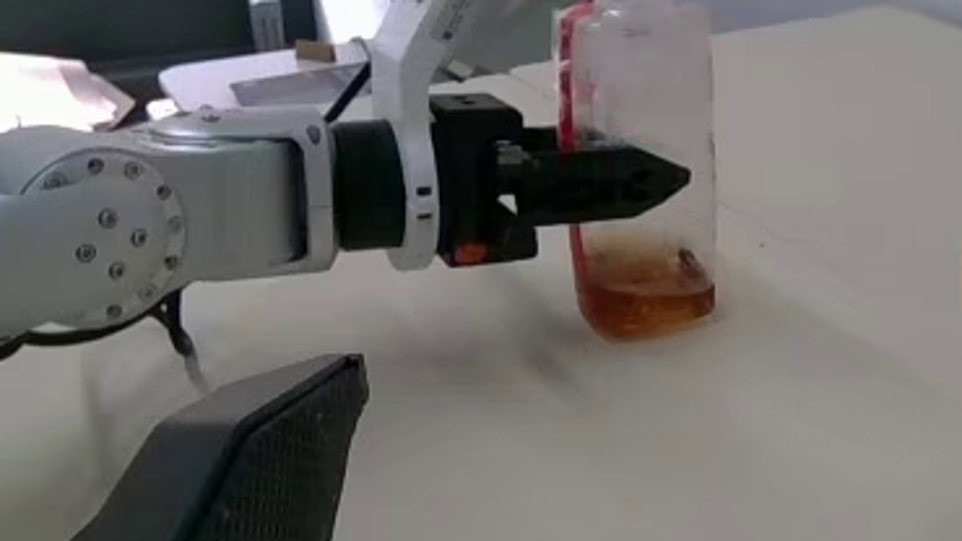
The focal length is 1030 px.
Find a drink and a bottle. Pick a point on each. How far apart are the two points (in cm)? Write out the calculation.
Drink: pixel (640, 290), depth ~ 41.2 cm
Bottle: pixel (640, 53), depth ~ 37.4 cm
Gap across the image ~ 8.6 cm
Depth gap = 41.2 - 37.4 = 3.8 cm
Distance = sqrt(gap across the image**2 + depth gap**2) = sqrt(8.6**2 + 3.8**2) = 9.4 cm
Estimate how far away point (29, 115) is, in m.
1.39
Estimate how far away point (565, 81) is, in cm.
39.0
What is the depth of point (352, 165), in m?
0.35
